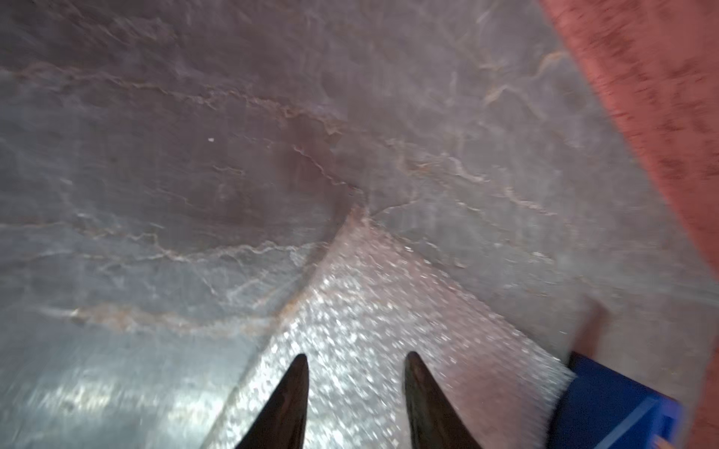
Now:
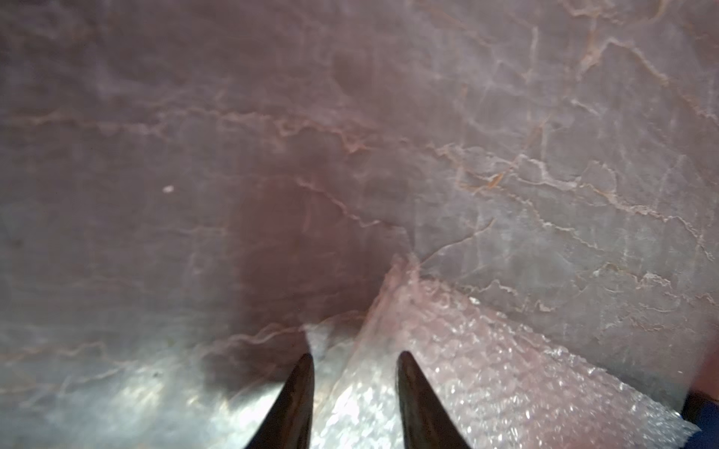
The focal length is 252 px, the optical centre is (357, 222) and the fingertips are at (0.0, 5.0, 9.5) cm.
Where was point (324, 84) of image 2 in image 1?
[315, 88]
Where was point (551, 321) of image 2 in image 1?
[464, 275]
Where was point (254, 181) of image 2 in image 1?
[266, 143]
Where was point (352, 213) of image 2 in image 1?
[327, 174]
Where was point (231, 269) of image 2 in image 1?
[245, 199]
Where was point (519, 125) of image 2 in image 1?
[442, 133]
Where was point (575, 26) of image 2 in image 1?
[481, 74]
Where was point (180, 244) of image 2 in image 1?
[214, 177]
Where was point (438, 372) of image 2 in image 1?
[380, 291]
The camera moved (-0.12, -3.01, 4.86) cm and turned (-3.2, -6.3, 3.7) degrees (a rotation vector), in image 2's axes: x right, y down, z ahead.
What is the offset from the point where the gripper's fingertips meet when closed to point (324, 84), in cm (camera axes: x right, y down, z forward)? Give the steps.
Same point in image 1: (315, 88)
Lens distortion: small, but non-square pixels can throw off triangulation
Depth ≈ 8.8 cm
Right of the camera ≈ -1.1 cm
Down from the camera ≈ -4.5 cm
Offset = (right, down, depth) − fingertips = (-1.1, -4.5, 8.8) − (0.0, 5.0, 9.5) = (-1.1, -9.5, -0.7) cm
Between the fingers? no
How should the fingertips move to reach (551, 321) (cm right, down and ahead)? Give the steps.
Same point in image 1: (464, 275)
Lens distortion: small
Without the rotation = (464, 275) rotated by (3.2, 6.3, -3.7) degrees = (500, 255)
Disparity in y = 255 − 321 = -66 px
Pixels from centre = 255 − 222 = 33 px
Depth = (focal length × move down − pixels from centre × move ahead) ÷ disparity = (252 × (-3.01) − 33 × 4.86) ÷ (-66) = (-758.52 − 160.38) ÷ (-66) = -918.9 ÷ (-66) = 13.9 cm
Right of the camera ≈ 10.7 cm
Down from the camera ≈ 5.1 cm
Offset = (right, down, depth) − fingertips = (10.7, 5.1, 13.9) − (0.0, 5.0, 9.5) = (10.7, 0.1, 4.4) cm
Between the fingers? no
